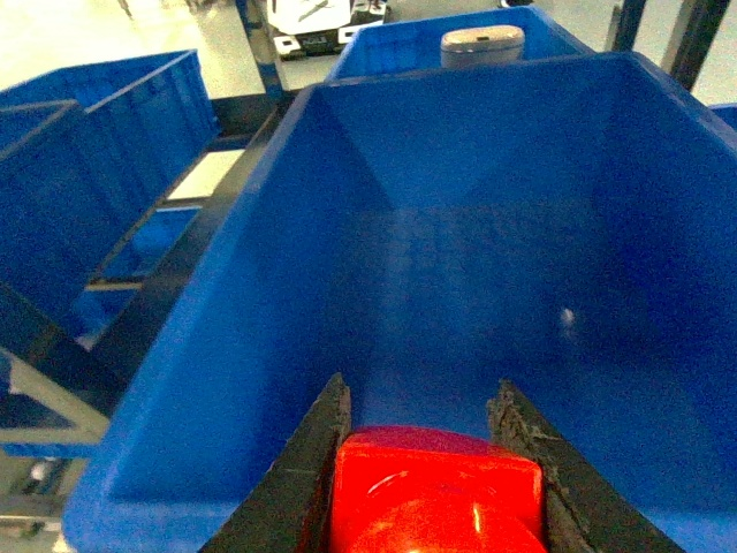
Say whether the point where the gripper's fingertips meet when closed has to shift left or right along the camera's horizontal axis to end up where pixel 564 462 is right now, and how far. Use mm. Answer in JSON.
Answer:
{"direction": "right", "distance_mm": 21}

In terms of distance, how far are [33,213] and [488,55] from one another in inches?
26.35

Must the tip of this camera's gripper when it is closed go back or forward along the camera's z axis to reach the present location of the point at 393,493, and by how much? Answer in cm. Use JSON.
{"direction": "back", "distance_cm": 3.3}

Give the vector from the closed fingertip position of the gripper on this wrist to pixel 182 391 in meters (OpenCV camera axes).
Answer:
(-0.103, 0.028, 0.123)

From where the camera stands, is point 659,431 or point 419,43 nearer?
point 659,431

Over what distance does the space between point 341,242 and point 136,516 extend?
16.25 inches

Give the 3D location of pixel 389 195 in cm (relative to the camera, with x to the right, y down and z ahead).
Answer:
(1.8, -11.9, 59.5)

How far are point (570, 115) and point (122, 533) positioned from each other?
534mm

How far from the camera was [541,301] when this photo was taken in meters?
0.463

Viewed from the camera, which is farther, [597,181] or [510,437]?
[597,181]

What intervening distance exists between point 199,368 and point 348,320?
24.6 centimetres

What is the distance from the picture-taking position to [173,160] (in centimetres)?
82.0

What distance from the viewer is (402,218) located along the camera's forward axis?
0.589m

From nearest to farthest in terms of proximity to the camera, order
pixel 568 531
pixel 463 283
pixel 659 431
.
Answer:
pixel 568 531 < pixel 659 431 < pixel 463 283

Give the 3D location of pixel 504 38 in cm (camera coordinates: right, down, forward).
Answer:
(20.6, -40.0, 73.3)

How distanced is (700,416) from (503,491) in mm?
362

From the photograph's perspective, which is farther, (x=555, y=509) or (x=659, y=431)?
(x=659, y=431)

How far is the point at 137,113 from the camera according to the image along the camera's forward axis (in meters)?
0.720

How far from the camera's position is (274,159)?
0.373 meters

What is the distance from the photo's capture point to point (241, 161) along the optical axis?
0.736 m

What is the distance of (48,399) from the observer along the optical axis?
0.354 metres

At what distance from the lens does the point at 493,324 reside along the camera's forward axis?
0.450 meters

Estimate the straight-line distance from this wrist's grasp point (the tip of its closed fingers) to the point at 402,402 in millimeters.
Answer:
310

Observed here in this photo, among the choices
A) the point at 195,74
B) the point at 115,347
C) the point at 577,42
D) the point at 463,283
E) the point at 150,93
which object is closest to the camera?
the point at 115,347

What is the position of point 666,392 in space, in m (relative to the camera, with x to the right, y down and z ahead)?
(0.232, 0.084, 0.367)

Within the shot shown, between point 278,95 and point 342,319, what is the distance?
63.9 cm

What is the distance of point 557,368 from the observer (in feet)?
1.322
